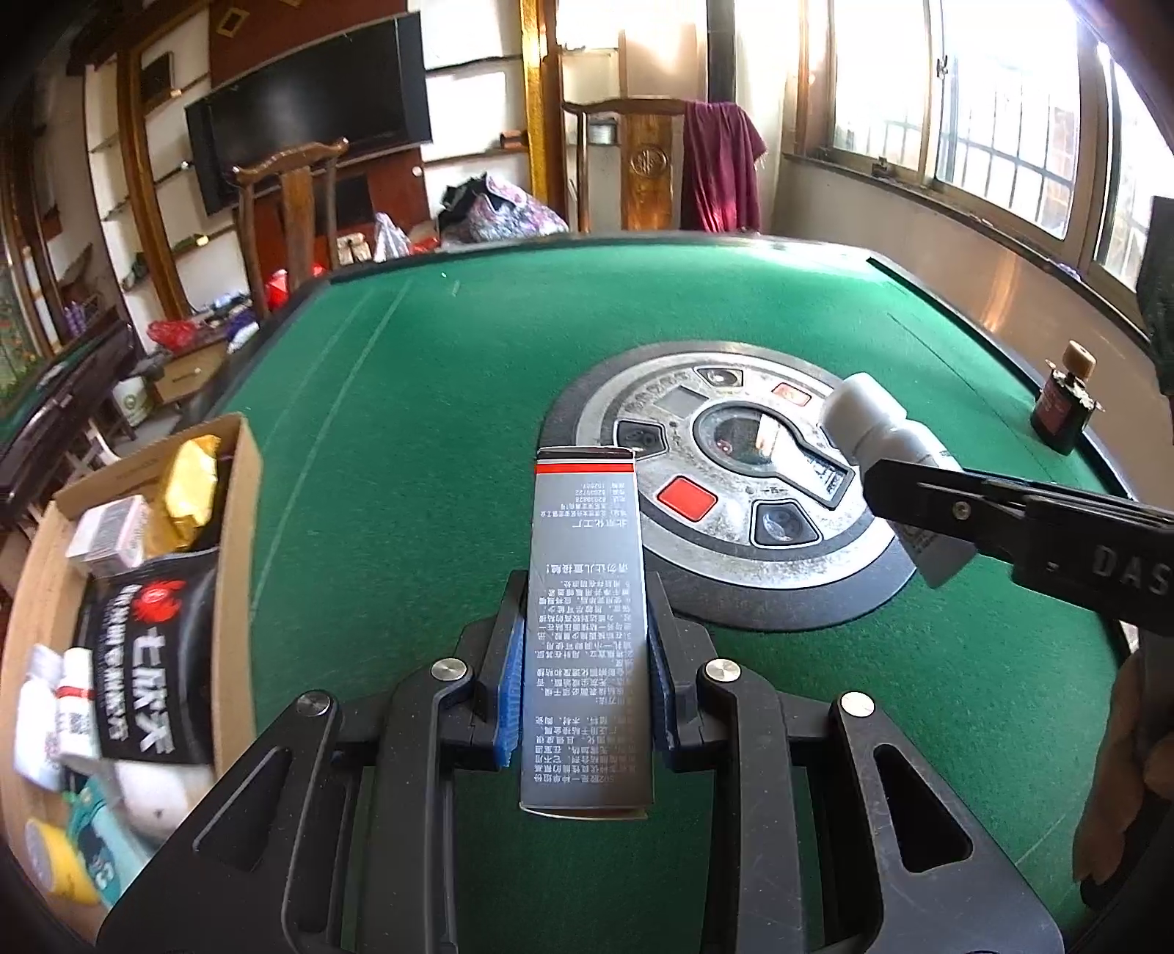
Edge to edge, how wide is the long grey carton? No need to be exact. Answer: Around 26 mm, I'd say.
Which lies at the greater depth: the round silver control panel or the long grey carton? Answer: It would be the round silver control panel.
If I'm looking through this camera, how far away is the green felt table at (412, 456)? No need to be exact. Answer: 243 mm, roughly.
